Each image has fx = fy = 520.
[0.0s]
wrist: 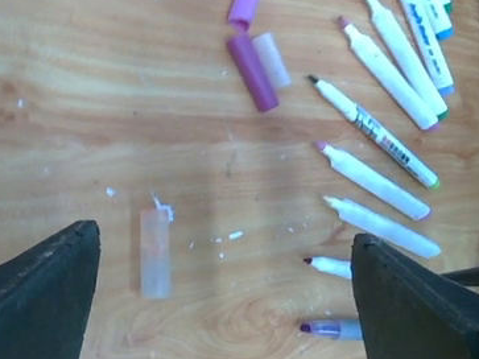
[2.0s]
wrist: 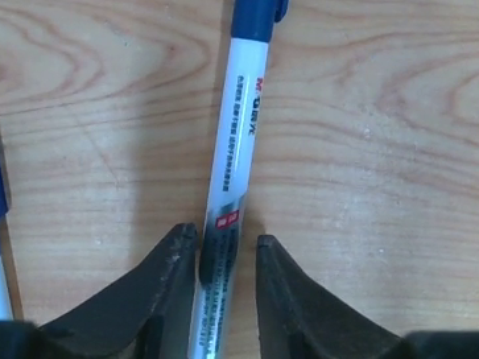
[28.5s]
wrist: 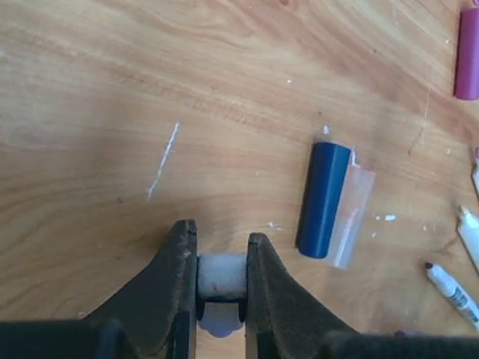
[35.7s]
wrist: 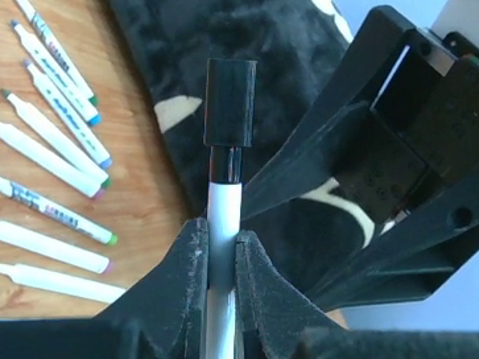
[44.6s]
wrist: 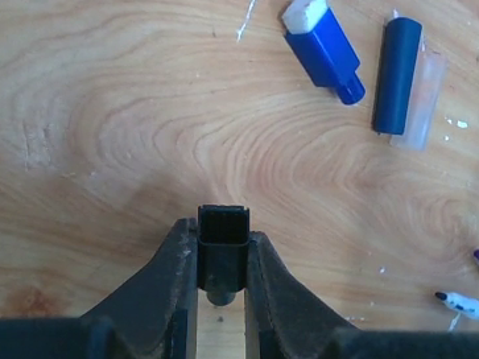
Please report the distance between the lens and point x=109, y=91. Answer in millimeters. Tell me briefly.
Looks like 131 mm.
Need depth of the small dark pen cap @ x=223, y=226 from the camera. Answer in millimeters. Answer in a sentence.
It's about 131 mm away.
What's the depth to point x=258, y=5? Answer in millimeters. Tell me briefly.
Approximately 155 mm.
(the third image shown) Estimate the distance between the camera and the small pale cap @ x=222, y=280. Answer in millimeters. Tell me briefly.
Around 120 mm.
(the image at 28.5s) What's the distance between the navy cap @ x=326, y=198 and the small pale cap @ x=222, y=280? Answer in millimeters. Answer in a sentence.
My estimate is 72 mm.
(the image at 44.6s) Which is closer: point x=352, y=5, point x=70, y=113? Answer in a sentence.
Point x=70, y=113 is closest.
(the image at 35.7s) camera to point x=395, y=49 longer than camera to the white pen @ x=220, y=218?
yes
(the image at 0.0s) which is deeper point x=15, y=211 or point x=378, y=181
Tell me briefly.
Point x=378, y=181, I'd say.
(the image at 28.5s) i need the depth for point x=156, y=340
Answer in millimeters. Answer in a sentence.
I'd say 70 mm.
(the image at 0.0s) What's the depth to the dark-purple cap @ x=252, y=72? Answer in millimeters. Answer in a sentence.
It's 268 mm away.
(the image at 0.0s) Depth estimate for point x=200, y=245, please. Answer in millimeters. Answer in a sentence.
It's about 248 mm away.
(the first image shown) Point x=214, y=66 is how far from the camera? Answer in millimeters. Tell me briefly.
Roughly 264 mm.
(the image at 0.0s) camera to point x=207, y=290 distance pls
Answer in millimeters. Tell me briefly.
Maybe 248 mm.
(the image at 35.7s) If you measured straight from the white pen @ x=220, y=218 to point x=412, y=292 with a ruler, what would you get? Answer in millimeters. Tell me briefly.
Somewhere around 148 mm.
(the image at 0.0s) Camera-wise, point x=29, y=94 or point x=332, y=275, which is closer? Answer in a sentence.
Point x=29, y=94 sits closer.
